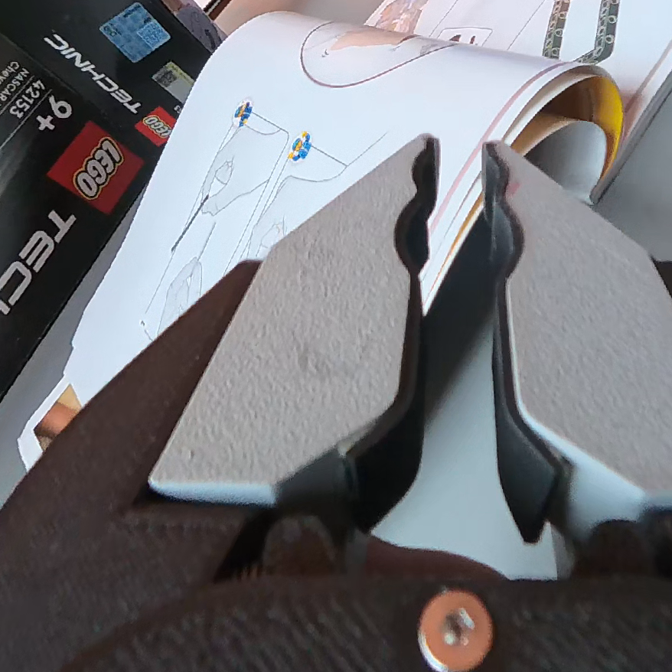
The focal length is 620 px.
**From where this photo was taken, how far away is the surface at (327, 507)?**
I'd say 7.5 cm.

**From where this photo was taken, how far away is the surface at (403, 168)?**
I'd say 11.2 cm.

**From where this photo was taken, how far away is the surface at (179, 479)?**
I'd say 7.5 cm.

**From where this photo was taken, how far away is the surface at (190, 529)?**
I'd say 7.1 cm.

**From where this photo was taken, how far away is the surface at (471, 79)?**
I'd say 17.0 cm.

